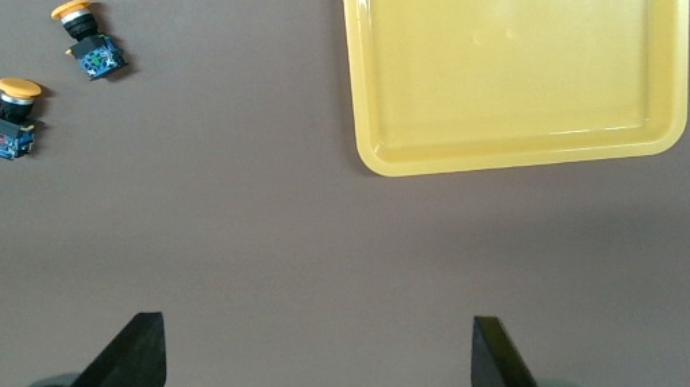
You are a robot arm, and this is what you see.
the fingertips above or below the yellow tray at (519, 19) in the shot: below
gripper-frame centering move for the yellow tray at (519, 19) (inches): 7 right, 5 up
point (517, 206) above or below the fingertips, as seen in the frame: above
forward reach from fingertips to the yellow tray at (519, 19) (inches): 15
